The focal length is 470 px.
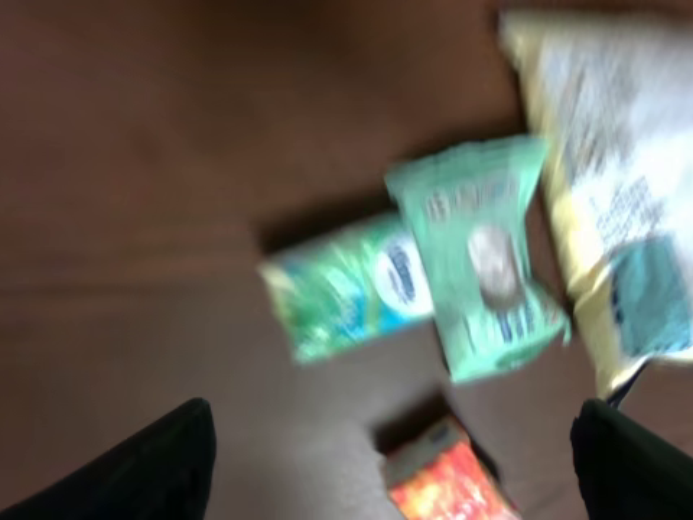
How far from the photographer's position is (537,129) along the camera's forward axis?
0.747ft

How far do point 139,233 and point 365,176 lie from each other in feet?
0.377

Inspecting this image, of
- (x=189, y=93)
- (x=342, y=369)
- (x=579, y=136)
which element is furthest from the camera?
(x=342, y=369)

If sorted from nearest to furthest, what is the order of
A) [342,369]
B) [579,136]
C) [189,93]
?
[579,136] → [189,93] → [342,369]

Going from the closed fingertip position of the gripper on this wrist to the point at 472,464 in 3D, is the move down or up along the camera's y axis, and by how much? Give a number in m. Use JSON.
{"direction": "down", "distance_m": 0.073}

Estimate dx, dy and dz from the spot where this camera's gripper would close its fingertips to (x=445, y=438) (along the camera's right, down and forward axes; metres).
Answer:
(0.044, 0.061, 0.149)

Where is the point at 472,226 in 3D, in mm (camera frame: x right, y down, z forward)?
(61, -16, 222)

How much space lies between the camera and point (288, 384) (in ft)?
0.840

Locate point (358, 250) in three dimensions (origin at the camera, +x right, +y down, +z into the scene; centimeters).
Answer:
(0.6, -0.4, 21.8)

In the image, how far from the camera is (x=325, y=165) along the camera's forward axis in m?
0.242

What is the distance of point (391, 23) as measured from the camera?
23.5cm

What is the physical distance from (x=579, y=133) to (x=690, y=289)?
9.5 centimetres

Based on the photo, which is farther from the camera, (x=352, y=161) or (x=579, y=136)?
(x=352, y=161)

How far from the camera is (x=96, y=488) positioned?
0.063 m

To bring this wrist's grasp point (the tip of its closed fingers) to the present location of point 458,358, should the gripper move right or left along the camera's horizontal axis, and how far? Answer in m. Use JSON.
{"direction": "right", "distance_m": 0.050}

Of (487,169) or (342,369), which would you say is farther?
(342,369)

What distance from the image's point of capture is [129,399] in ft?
0.816

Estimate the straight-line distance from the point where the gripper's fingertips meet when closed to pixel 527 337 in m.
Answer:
0.160

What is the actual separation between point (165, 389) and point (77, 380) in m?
0.041

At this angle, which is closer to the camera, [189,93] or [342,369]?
[189,93]

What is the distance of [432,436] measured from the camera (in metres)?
0.252

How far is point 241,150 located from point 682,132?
7.93 inches

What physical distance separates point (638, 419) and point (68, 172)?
1.154ft

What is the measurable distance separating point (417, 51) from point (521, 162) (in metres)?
0.079

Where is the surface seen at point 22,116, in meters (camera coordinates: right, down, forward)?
(-0.147, -0.065, 0.226)

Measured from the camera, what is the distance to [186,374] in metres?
0.250

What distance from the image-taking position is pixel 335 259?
21.8cm
